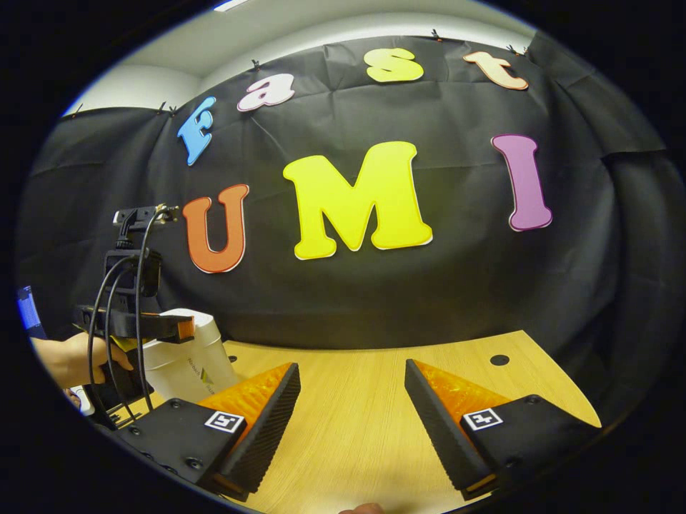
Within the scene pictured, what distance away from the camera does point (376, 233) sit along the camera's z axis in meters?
0.578

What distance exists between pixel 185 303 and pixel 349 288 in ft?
2.440

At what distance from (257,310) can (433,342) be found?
1.916 ft

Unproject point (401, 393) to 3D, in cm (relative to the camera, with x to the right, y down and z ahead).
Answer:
(13.2, 35.8, 42.6)

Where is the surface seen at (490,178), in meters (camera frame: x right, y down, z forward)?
(0.385, -0.241, 0.477)

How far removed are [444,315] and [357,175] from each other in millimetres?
511

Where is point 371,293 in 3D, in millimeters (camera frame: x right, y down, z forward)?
(79, 112, 614)

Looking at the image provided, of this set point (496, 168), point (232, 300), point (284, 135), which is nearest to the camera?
point (496, 168)

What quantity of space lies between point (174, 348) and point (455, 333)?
71.9 centimetres

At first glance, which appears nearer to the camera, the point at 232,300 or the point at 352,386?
the point at 352,386

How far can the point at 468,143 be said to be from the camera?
485 mm

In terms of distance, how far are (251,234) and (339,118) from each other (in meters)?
0.501

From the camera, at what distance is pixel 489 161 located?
1.543 feet

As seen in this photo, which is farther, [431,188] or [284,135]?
[284,135]

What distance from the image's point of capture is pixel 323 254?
622 millimetres

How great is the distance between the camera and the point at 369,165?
56.2cm

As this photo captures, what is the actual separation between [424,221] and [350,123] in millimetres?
403

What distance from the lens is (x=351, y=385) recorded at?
1.612ft

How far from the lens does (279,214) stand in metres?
0.648

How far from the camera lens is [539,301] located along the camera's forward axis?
498 millimetres

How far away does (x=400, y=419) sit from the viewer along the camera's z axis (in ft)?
1.104

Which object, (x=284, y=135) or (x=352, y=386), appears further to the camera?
(x=284, y=135)

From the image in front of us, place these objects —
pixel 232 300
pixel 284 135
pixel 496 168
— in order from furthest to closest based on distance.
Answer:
pixel 232 300 > pixel 284 135 > pixel 496 168
